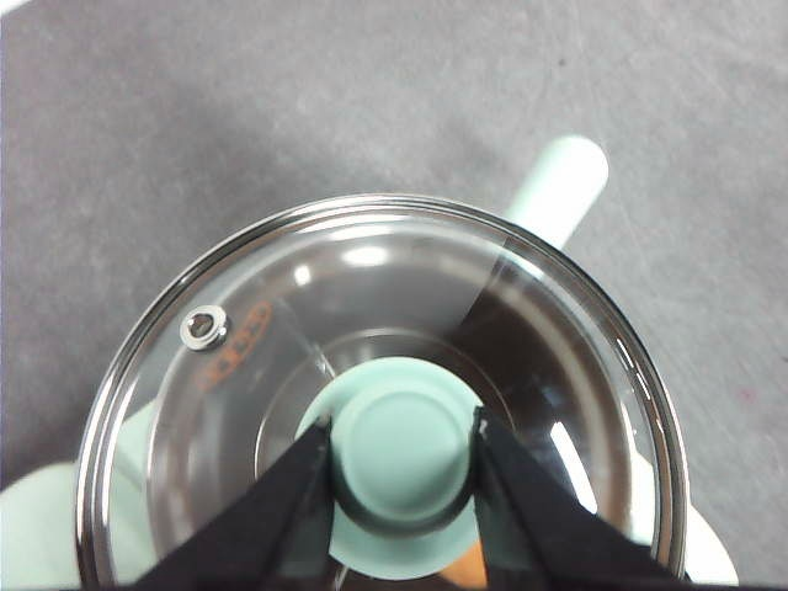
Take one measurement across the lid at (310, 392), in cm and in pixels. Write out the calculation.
Real span ~ 15.7 cm
Opposite edges: (100, 392), (665, 392)
Span in the image = 665 - 100 = 565 px
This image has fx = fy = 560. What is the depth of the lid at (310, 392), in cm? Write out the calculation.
Distance from the camera = focal length * real span / span in the image = 560 * 15.7 / 565 = 15.6 cm
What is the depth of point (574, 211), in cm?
24.8
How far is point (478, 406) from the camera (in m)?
0.121
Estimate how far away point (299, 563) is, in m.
0.093
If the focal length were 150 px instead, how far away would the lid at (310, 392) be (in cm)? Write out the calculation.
Distance from the camera = focal length * real span / span in the image = 150 * 15.7 / 565 = 4.2 cm
